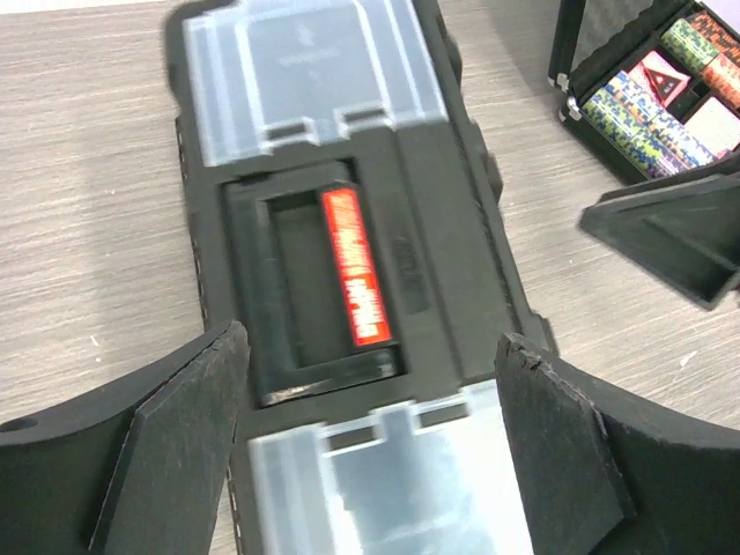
The z-distance from the camera to the spot at pixel 31,208 is 0.467m.
The distance separating the spot at pixel 73,489 and the spot at pixel 113,353 is roughly 0.421m.
From where the picture was taken, the spot at pixel 49,360 is about 0.430m away.
